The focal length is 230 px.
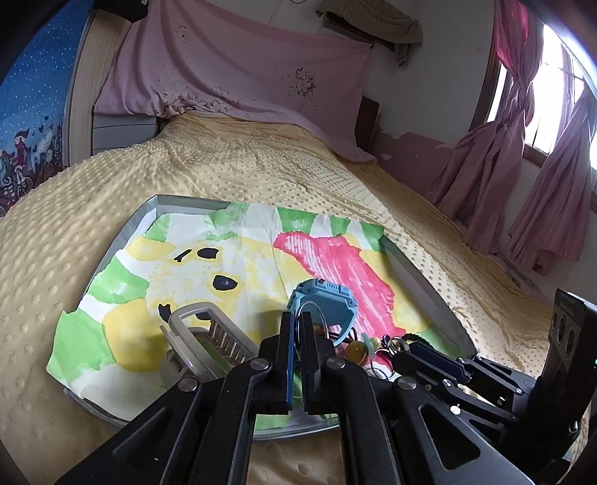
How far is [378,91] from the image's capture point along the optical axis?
4.483 ft

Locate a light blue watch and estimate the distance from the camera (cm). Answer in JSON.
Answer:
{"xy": [323, 299], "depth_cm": 17.8}

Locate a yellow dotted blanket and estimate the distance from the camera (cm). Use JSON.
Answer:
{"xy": [239, 164], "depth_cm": 50.8}

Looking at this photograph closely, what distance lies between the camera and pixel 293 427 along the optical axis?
9.6 centimetres

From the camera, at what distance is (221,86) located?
38.72 inches

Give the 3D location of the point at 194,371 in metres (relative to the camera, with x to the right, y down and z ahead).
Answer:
(-0.051, 0.056, 0.098)

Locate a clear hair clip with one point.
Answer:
[203,336]

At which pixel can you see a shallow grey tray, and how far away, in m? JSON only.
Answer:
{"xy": [421, 290], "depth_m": 0.277}

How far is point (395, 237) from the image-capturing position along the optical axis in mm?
435

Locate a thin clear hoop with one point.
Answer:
(312,317)

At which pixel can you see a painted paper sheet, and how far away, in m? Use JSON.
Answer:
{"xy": [209, 269], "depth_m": 0.214}

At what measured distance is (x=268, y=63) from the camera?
1.091 meters

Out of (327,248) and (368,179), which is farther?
(368,179)

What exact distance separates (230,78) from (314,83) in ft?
1.911

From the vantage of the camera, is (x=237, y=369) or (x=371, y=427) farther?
(x=237, y=369)

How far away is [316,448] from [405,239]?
0.442 m

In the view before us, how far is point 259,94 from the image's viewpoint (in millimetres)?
1150

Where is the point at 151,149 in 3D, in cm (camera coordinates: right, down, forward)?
(-34.6, -26.7, 42.6)

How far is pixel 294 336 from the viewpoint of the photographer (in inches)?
4.07

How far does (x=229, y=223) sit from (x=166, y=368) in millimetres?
194

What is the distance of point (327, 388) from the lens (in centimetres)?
7.2

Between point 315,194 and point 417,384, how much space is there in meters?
0.468

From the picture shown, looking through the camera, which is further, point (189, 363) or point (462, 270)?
point (462, 270)
